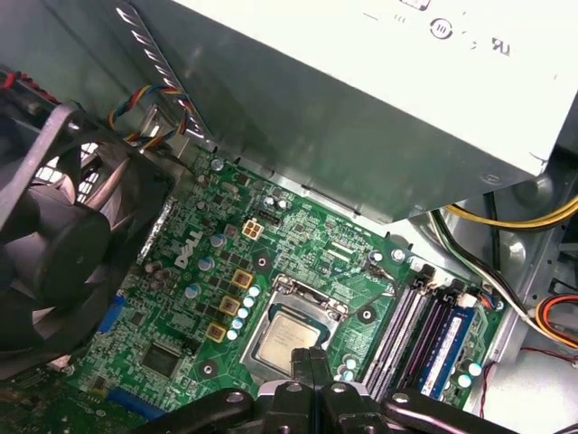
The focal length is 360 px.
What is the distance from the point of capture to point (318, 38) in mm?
98

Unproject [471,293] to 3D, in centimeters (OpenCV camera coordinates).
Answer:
(11.6, 4.6, 22.6)

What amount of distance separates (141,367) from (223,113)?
16.4 cm

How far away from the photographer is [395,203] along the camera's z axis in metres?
0.183

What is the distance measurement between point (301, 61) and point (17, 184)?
0.081 metres

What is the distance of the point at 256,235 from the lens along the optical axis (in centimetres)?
23.3

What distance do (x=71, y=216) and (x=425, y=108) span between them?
0.121 m

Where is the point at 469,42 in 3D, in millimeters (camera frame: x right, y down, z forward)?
(50, -50, 98)

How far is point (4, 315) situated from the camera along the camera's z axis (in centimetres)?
12.2

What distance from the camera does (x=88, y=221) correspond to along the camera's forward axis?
0.425 feet

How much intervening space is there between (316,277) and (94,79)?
0.161 meters

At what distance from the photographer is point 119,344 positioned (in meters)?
0.225

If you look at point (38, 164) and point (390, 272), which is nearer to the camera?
point (38, 164)

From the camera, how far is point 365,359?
0.744ft

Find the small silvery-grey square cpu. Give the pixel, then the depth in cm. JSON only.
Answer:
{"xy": [287, 337], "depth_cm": 22.1}

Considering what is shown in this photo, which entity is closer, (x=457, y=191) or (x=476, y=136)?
(x=476, y=136)

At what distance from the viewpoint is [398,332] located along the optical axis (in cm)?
22.3

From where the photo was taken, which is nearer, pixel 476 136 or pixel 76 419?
pixel 476 136
